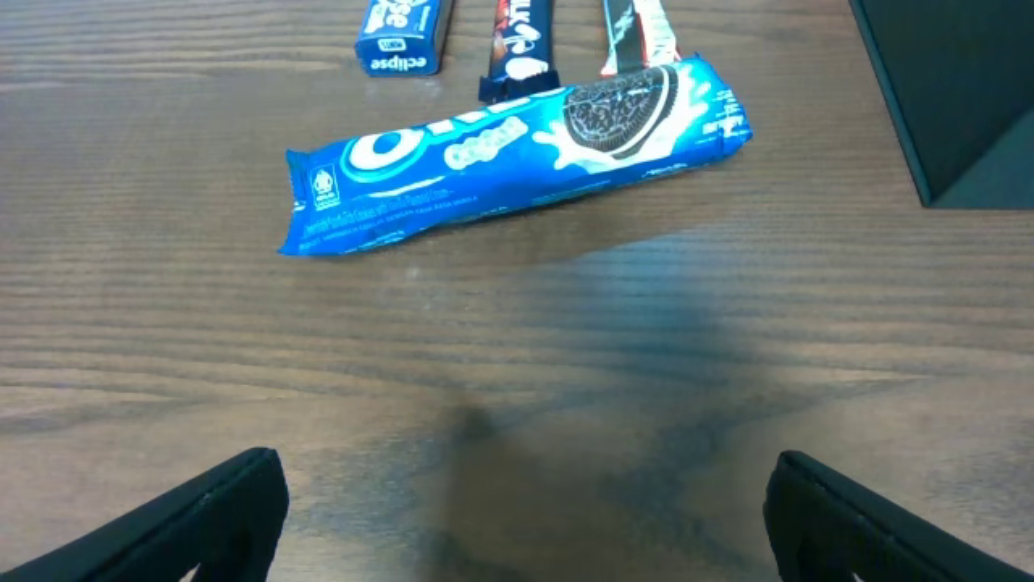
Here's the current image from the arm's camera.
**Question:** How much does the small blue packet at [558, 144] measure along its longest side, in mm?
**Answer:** Taking its longest dimension, the small blue packet at [558, 144] measures about 170 mm.

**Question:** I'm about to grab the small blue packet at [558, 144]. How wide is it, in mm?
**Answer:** The small blue packet at [558, 144] is approximately 40 mm in width.

